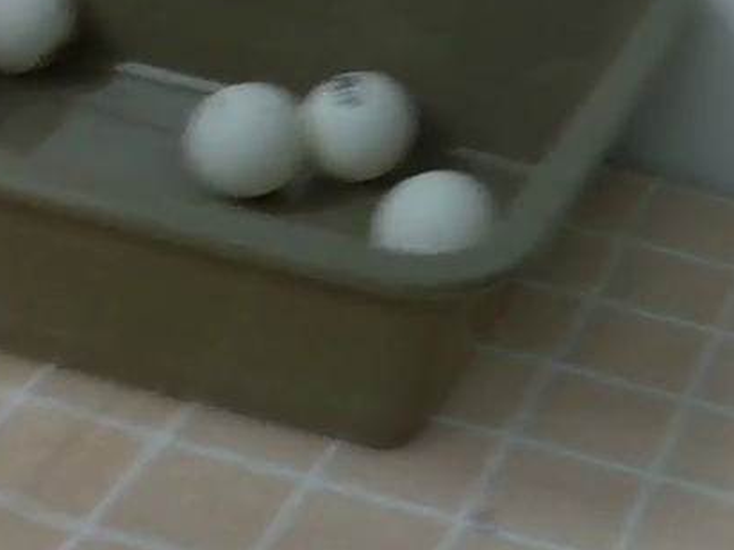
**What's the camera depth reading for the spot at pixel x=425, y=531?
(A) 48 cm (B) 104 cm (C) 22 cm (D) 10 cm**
A

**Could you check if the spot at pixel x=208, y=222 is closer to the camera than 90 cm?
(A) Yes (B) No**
A

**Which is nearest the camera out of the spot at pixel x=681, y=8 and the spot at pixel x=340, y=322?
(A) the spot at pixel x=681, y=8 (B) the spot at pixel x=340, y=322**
B

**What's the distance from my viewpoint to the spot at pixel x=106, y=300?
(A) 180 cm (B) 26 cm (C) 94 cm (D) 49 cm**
D

